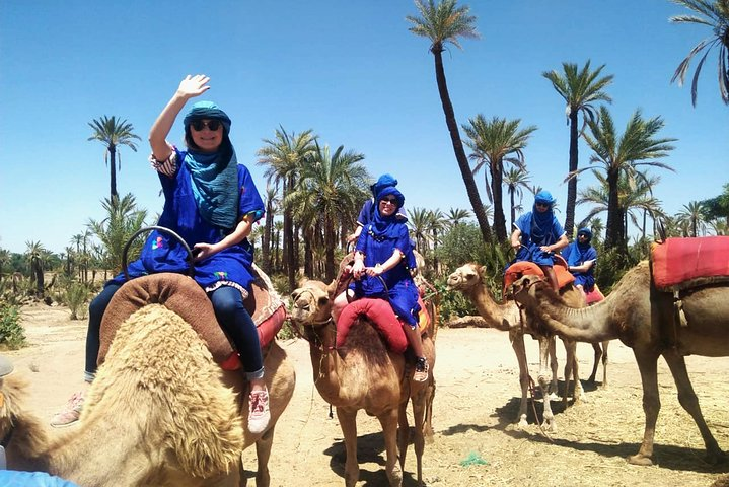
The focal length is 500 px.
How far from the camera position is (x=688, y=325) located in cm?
521

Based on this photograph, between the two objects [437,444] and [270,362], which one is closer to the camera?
[270,362]

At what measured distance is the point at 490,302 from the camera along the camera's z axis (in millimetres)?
7230

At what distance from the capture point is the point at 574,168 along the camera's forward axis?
26656 millimetres

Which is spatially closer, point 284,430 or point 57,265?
point 284,430

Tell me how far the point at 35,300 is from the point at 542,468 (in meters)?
38.4

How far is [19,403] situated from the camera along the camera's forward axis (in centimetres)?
186

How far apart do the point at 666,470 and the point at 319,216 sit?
22.7m

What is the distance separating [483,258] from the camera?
19688 millimetres

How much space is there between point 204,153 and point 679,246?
486 centimetres

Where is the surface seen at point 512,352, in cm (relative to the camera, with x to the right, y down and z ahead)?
(364, 268, 1221)

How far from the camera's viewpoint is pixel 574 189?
1051 inches

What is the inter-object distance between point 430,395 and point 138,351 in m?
4.58

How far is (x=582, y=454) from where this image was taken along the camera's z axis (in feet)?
19.2

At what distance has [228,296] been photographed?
9.59 ft

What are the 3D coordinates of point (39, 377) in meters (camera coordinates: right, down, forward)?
(-6.44, 2.66, 9.82)

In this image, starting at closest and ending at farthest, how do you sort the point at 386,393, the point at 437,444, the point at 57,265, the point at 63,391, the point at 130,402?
the point at 130,402, the point at 386,393, the point at 437,444, the point at 63,391, the point at 57,265

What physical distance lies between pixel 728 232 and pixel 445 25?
31.6 m

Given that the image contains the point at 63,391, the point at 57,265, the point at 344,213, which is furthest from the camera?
the point at 57,265

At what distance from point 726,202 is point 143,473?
4988cm

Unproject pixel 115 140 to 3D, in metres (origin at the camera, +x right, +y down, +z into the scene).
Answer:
(-21.88, -9.03, 43.50)

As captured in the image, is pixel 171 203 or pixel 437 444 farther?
pixel 437 444

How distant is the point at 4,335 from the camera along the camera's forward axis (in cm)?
1397
